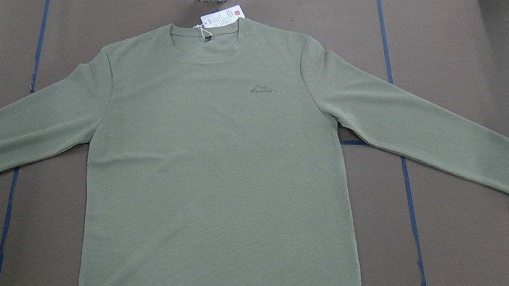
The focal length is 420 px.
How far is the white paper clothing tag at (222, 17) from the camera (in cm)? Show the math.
Actual size ≈ 10.3 cm
Opposite edges: (202, 24), (242, 10)
Size in the image = sqrt((242 - 202)^2 + (24 - 10)^2) = 42 px
Distance from the camera = focal length * actual size / size in the image = 420 * 10.3 / 42 = 103.0 cm
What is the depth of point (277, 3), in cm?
103.0
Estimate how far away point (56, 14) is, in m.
1.009
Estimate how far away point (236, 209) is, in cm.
84.7
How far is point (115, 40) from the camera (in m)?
0.988
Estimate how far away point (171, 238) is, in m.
0.822
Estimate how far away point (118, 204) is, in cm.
84.8
